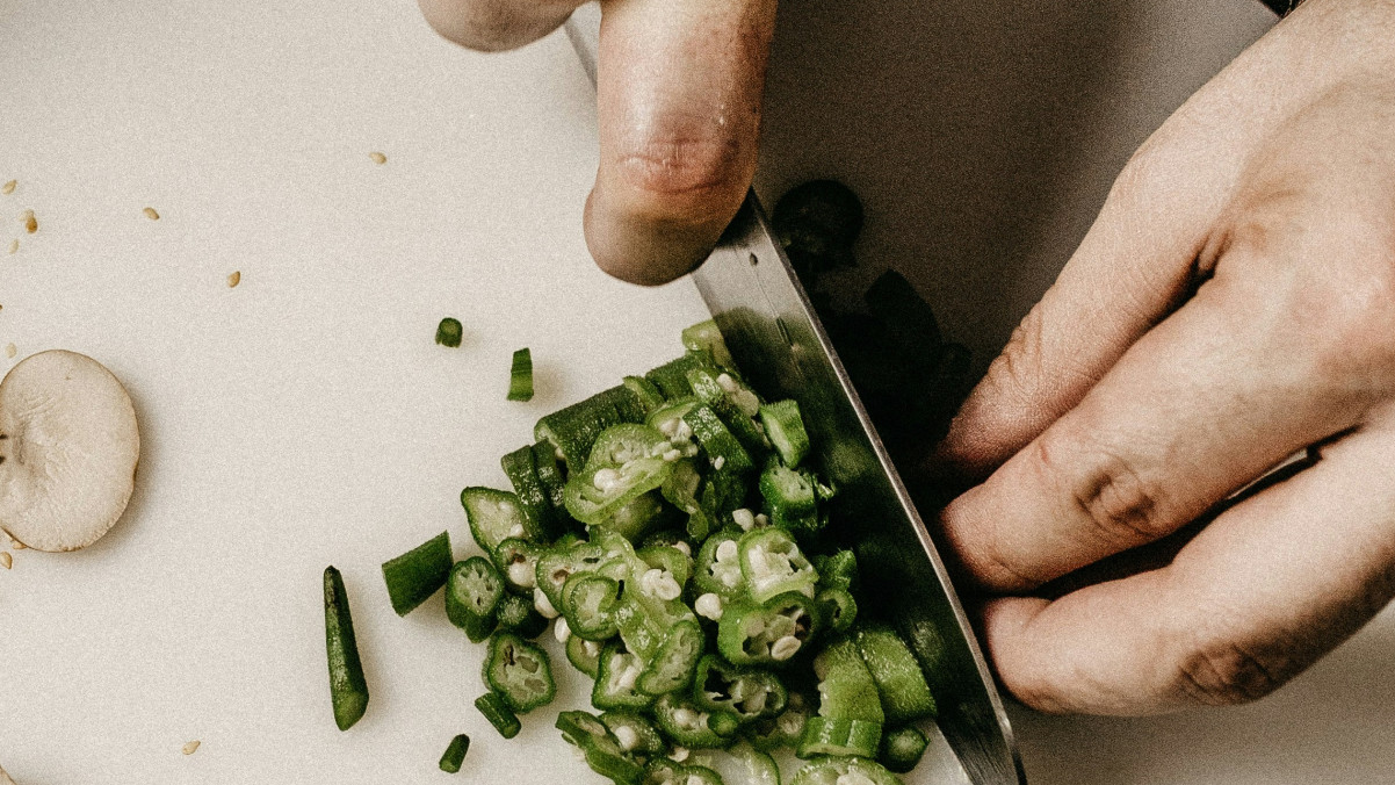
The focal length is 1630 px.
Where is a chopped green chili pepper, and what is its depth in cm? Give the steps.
Position in the image: (342, 654)
Endpoints: (332, 569), (352, 722)
Span in the image = √((352 − 332)² + (722 − 569)²) = 154 px
True span ≈ 2.8 cm
Depth = focal length × true span ÷ span in the image = 1630 × 2.8 ÷ 154 = 29.6 cm
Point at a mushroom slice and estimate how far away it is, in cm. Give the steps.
Position in the image: (62, 451)
Endpoints: (57, 549), (66, 351)
Span in the image = √((66 − 57)² + (549 − 351)²) = 198 px
True span ≈ 3.6 cm
Depth = focal length × true span ÷ span in the image = 1630 × 3.6 ÷ 198 = 29.6 cm
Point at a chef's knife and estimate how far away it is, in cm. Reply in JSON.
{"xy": [860, 495], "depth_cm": 27.3}
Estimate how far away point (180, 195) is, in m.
0.318
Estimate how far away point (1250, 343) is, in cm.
21.0
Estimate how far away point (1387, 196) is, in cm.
20.4
